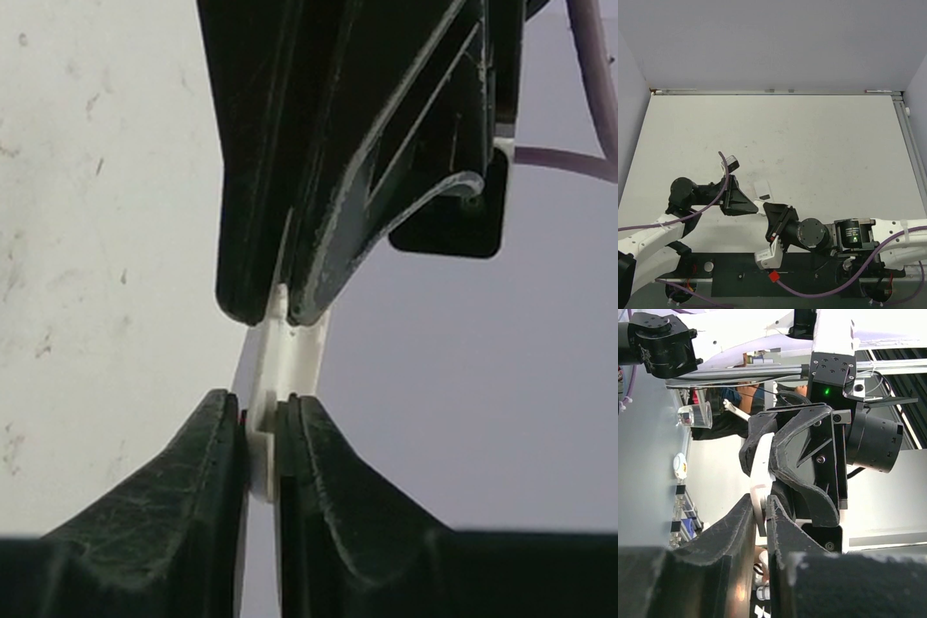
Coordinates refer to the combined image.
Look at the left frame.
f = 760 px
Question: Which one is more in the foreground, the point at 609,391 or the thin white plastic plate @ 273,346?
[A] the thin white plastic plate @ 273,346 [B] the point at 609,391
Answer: A

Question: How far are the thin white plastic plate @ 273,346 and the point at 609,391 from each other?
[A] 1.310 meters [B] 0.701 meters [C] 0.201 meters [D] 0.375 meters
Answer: B

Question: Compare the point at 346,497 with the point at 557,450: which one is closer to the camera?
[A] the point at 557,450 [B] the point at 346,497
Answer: B

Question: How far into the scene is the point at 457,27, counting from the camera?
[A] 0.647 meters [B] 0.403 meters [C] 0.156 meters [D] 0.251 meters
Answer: C

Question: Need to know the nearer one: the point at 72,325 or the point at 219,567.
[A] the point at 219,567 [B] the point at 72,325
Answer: A

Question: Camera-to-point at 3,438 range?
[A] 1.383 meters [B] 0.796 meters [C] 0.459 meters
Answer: C

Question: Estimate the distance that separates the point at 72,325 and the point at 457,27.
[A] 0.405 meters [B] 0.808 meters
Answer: A

